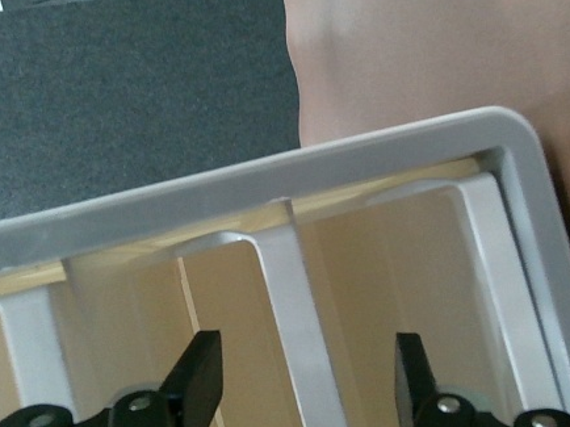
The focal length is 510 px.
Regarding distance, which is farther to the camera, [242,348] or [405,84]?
[405,84]

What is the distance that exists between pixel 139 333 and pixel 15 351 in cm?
3.6

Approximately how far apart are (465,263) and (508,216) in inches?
0.82

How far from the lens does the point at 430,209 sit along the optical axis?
0.160 meters

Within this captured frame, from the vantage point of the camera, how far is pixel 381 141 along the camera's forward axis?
144mm

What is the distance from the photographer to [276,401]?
0.194 metres

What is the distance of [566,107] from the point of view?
0.473ft

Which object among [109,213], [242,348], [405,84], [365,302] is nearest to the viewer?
[109,213]

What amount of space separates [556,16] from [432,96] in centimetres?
9.3

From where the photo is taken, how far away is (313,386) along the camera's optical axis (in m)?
0.145

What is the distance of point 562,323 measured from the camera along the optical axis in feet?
0.492

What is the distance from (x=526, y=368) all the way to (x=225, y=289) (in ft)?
0.341

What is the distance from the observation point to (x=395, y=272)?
0.538ft

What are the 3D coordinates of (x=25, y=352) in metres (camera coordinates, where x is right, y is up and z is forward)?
(-0.065, -0.035, 0.138)

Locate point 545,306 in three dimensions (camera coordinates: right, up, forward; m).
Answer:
(0.081, -0.029, 0.153)

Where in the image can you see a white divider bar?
[296, 308]

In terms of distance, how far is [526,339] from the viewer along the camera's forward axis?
0.155 meters

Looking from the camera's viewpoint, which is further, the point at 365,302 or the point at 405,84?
the point at 405,84
